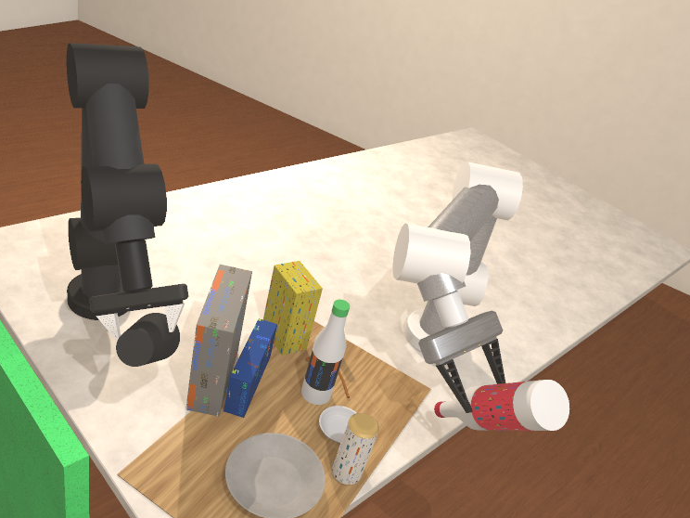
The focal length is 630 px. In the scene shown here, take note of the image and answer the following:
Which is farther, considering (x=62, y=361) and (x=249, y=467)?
(x=62, y=361)

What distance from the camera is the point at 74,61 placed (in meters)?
0.969

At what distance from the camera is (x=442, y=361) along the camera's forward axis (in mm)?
1072

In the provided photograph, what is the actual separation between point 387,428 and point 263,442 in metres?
0.252

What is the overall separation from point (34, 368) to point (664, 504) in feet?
6.386

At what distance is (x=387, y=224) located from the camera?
6.126 feet

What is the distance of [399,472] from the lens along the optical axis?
1167 millimetres

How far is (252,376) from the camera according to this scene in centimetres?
112.7

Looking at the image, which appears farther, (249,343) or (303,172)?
(303,172)

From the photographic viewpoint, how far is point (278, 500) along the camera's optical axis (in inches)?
40.95

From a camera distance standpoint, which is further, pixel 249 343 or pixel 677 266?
pixel 677 266

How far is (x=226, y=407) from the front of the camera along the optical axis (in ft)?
3.806

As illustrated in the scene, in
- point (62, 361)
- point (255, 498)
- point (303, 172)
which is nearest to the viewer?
point (255, 498)

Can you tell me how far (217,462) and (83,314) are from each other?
1.434 ft

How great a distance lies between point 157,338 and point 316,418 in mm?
380

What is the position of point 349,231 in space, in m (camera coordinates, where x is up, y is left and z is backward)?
(0.077, -0.012, -1.785)

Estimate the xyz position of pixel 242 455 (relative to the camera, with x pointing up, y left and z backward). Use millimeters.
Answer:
(-336, 176, -1082)

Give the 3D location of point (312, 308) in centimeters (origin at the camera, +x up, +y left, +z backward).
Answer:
(-10.0, 6.7, -128.1)

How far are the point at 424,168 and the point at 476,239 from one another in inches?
38.71

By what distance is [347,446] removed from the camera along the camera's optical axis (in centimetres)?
105.1

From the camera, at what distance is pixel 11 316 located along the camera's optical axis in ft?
4.071

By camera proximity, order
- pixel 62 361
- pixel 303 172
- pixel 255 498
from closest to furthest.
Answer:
pixel 255 498 < pixel 62 361 < pixel 303 172

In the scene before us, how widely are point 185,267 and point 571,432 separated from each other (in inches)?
59.89
